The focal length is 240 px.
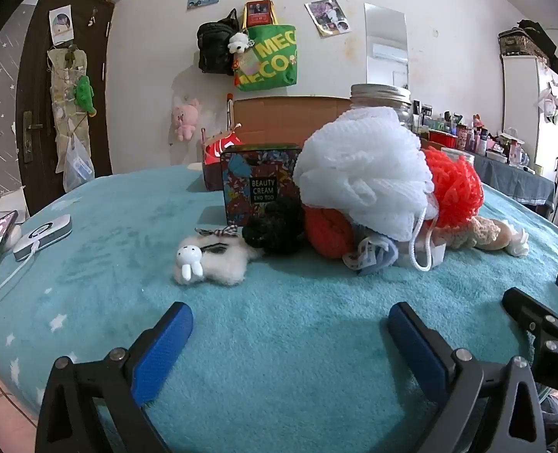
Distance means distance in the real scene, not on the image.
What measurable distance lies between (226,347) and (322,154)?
4.24 inches

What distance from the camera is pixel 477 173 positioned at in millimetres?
732

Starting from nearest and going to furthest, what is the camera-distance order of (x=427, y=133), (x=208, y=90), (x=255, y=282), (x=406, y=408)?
(x=406, y=408)
(x=255, y=282)
(x=427, y=133)
(x=208, y=90)

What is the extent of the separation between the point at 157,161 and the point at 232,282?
156.0cm

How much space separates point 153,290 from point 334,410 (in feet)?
0.391

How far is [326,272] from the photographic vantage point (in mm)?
144

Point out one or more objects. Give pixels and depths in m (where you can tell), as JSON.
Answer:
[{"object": "dark knitted ball", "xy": [274, 231], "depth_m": 0.149}, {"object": "patterned tin", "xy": [259, 183], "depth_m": 0.193}, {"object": "white mesh bath pouf", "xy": [363, 170]}, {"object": "small white plush rabbit", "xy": [208, 260], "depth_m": 0.139}]

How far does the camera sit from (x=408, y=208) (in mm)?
108

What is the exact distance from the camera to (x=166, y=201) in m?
0.280

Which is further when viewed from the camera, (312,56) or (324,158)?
(312,56)

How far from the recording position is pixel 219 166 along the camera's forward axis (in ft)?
0.925

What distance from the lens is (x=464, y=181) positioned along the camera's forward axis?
0.389 feet

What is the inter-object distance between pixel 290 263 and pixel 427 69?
1736 millimetres

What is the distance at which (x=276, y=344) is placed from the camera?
9.6 cm

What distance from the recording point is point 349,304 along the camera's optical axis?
0.381ft

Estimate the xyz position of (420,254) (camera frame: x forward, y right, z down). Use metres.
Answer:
(0.141, 0.097, 0.018)

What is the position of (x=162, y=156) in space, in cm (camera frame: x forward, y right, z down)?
(138.2, -77.2, -46.2)

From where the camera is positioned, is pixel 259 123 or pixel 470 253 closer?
pixel 470 253
